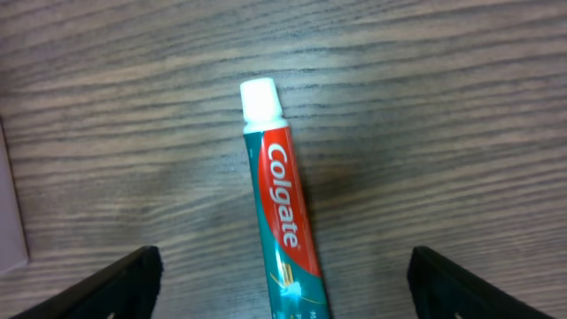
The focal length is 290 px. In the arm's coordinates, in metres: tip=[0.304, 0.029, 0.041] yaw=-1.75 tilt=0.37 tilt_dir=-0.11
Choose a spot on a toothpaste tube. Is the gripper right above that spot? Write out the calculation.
Toothpaste tube: at (296, 291)
Going straight down, the gripper lands at: (282, 232)
Offset right in the picture ≈ 0.007 m
Offset up in the picture ≈ -0.025 m
Picture right, in the arm's axes = (cos(yaw), sin(yaw)) = (cos(-1.75), sin(-1.75)) = (-0.178, -0.984)
Picture up, in the arm's axes = (-sin(yaw), cos(yaw)) = (0.984, -0.178)
Move = offset right × picture right + offset up × picture up = 0.007 × (-0.178, -0.984) + (-0.025) × (0.984, -0.178) = (-0.026, -0.002) m
Goal = tip + move = (0.304, 0.029) + (-0.026, -0.002) = (0.278, 0.027) m
Distance to move = √((-0.026)² + (-0.002)²) = 0.026 m
Lined up (within 0.02 m)? 0.026 ≥ 0.02, so no
